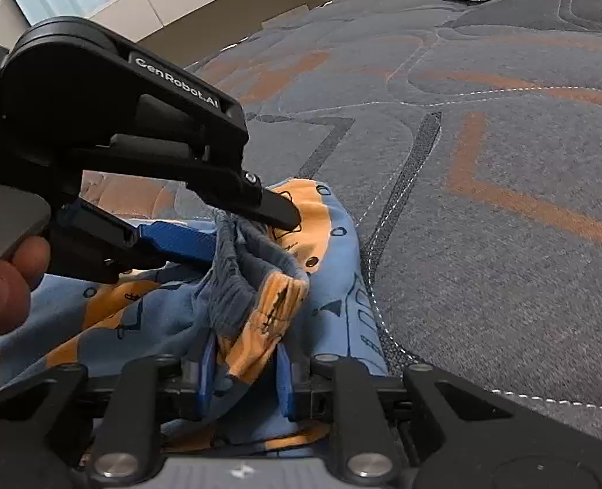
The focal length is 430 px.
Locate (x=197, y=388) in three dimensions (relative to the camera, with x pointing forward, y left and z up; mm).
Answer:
(93, 23, -33)

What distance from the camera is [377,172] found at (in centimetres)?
31.6

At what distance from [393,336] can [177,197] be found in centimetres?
30.4

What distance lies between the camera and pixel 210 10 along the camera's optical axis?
188.5 centimetres

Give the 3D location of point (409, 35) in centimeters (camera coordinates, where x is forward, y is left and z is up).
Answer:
(57.2, -17.0, 30.8)

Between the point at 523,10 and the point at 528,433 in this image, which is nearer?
the point at 528,433

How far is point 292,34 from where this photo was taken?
918mm

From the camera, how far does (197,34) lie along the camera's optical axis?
194.2 cm

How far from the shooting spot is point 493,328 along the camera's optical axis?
0.17 meters

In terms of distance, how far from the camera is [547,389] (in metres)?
0.14

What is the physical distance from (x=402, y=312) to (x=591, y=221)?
116 millimetres

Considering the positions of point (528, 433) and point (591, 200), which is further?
point (591, 200)

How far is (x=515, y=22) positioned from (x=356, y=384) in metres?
0.57

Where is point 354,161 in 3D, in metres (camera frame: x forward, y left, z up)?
(0.341, -0.044, 0.067)

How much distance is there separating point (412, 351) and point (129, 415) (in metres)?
0.14

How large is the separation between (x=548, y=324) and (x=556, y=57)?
0.33 metres

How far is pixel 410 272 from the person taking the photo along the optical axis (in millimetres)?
224

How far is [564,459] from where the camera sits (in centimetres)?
5.3

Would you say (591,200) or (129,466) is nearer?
(129,466)

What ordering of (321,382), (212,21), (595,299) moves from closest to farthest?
(321,382)
(595,299)
(212,21)

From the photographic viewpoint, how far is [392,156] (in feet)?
1.07

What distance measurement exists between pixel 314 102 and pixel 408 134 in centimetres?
18.1

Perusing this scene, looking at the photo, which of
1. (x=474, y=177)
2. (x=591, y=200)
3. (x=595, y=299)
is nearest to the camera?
(x=595, y=299)
